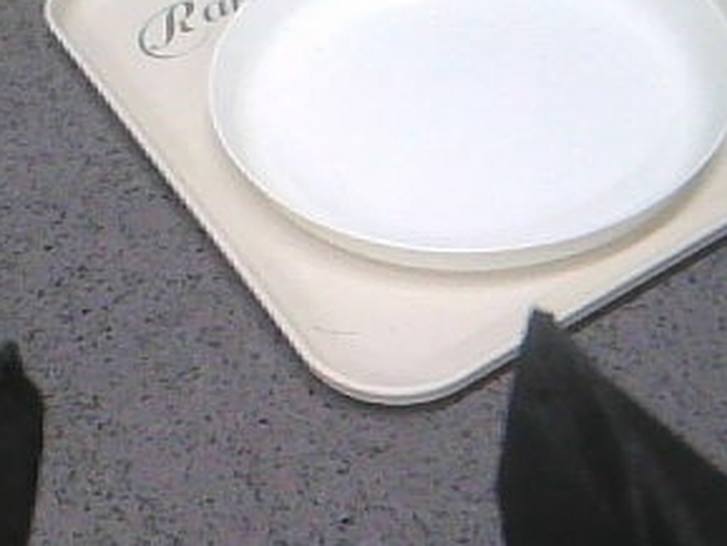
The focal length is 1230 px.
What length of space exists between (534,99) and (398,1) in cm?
7.9

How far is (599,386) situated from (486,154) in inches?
12.69

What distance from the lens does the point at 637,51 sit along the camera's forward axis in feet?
1.479

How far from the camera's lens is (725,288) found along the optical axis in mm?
382

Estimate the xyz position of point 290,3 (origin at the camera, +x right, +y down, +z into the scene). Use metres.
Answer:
(-0.028, -0.105, 0.474)

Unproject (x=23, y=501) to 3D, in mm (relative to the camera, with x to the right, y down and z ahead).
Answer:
(-31, 21, 113)

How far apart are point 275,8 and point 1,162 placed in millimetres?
120

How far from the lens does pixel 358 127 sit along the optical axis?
0.437 m

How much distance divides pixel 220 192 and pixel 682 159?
0.503 feet

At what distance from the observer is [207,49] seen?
476mm

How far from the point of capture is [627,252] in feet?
1.287

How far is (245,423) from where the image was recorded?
36.3cm

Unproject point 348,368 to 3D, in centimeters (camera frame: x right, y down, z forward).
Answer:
(-0.5, 2.8, 36.9)

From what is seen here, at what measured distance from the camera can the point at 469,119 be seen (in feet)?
1.424

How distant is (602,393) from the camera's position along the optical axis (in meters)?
0.103

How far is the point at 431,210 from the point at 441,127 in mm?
41

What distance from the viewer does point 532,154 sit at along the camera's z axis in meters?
0.421

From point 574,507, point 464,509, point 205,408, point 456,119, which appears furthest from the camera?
point 456,119

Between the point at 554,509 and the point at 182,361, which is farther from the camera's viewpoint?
the point at 182,361

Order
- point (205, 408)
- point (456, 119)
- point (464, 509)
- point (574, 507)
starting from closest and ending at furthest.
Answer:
1. point (574, 507)
2. point (464, 509)
3. point (205, 408)
4. point (456, 119)

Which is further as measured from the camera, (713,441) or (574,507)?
(713,441)

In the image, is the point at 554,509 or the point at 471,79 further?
the point at 471,79

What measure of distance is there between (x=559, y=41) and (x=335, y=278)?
136 mm
